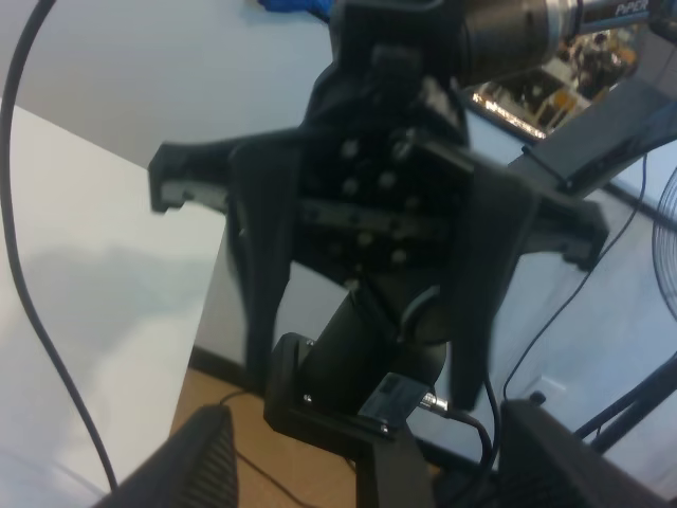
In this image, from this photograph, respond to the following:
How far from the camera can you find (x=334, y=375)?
515 millimetres

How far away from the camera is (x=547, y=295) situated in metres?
1.599

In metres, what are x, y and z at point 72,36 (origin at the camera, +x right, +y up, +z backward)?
(-0.479, 0.388, -1.174)

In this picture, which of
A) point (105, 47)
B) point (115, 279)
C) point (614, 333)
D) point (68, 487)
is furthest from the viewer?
point (614, 333)

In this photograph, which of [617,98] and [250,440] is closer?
[617,98]

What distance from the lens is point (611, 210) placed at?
1.472m

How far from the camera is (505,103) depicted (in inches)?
57.14

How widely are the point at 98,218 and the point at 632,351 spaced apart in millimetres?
1484

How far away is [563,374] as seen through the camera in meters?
1.742

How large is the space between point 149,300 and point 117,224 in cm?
11.2

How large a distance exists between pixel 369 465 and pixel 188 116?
35.58 inches

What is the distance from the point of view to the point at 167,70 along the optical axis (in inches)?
47.04

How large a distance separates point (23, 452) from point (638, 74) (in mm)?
476

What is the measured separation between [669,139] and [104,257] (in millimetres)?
482

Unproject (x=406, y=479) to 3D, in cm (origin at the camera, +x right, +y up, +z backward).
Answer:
(5.3, -17.4, -49.4)

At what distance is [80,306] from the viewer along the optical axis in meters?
0.544

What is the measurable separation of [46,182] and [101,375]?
256 mm

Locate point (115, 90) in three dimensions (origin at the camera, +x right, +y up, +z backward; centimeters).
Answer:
(-41.6, 30.2, -121.6)

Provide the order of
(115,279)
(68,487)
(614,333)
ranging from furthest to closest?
1. (614,333)
2. (115,279)
3. (68,487)

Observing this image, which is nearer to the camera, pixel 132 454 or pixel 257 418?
pixel 132 454

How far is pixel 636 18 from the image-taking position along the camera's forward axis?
1.294 ft

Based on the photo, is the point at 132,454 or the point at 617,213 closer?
the point at 132,454

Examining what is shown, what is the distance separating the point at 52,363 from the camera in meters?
0.483
